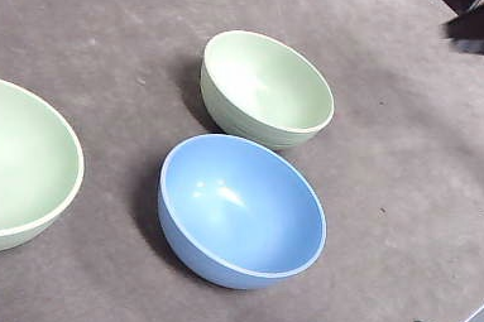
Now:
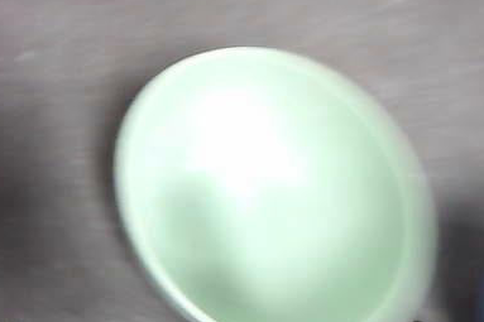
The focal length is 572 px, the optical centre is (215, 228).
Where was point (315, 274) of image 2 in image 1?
[28, 214]
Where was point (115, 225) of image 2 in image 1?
out of view
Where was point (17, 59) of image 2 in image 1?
out of view
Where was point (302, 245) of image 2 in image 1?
[18, 199]
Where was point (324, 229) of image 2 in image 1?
[31, 185]
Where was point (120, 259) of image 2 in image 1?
out of view
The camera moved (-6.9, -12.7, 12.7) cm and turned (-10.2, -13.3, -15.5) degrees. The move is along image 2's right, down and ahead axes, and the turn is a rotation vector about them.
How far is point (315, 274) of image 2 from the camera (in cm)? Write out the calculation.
In image 1: (28, 214)
Lens distortion: small
Without the rotation = (28, 214) rotated by (10.2, 13.3, 15.5) degrees = (187, 83)
Disparity in y = 83 − 274 = -191 px
Pixels from centre = 83 − 228 = -145 px
Depth = (focal length × move down − pixels from centre × move ahead) ÷ disparity = (572 × (-12.7) − (-145) × 12.7) ÷ (-191) = (-7264.4 − (-1841.5)) ÷ (-191) = -5422.9 ÷ (-191) = 28.4 cm
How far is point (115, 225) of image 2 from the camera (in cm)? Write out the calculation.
In image 1: out of view, so can't triangulate
Depth by eye ≈ 27.5 cm
